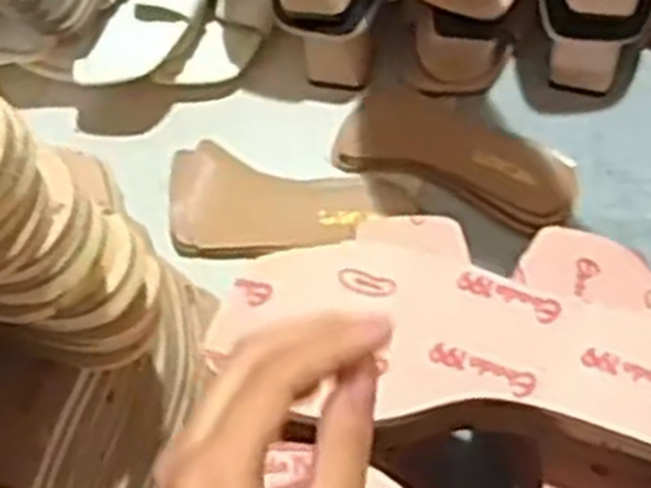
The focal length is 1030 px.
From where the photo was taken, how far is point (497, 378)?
17.67 inches

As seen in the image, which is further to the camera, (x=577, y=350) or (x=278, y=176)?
(x=278, y=176)

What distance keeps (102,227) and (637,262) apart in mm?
284

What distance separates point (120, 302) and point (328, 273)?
0.109 meters

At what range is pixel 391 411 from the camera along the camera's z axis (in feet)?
1.465

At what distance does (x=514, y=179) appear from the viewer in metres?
0.687

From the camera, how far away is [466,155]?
0.702 meters

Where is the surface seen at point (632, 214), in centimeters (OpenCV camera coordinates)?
(20.2, -1.9, 66.5)

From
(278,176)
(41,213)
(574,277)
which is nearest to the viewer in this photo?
(41,213)

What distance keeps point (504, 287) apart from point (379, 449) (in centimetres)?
10.5

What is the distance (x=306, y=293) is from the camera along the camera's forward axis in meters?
0.477

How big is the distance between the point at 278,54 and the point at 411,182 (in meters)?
0.138

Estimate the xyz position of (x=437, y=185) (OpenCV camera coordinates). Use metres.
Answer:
(0.076, -0.040, 0.696)

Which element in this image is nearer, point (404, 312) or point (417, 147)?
point (404, 312)

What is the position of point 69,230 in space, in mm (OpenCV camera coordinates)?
(-85, -4, 351)

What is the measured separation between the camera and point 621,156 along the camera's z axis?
0.703 meters

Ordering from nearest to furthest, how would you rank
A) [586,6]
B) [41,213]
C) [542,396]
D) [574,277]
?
[41,213] → [542,396] → [574,277] → [586,6]

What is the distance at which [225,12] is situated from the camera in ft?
2.450

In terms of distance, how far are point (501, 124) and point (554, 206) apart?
74mm

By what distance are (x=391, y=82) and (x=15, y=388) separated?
36.4 cm

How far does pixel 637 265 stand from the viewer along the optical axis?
536 millimetres

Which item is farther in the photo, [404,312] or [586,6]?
[586,6]

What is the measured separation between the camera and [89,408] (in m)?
0.478
